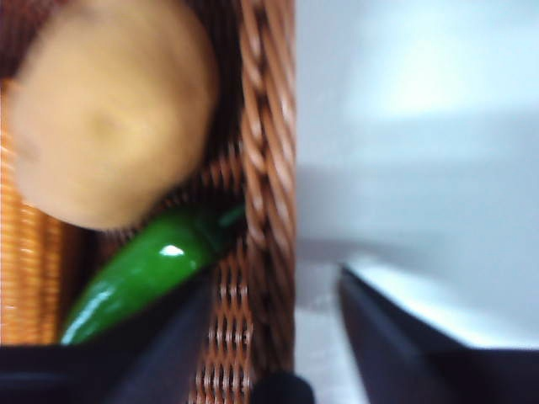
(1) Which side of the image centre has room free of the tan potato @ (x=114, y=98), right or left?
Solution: right
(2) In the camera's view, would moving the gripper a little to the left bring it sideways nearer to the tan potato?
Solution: yes
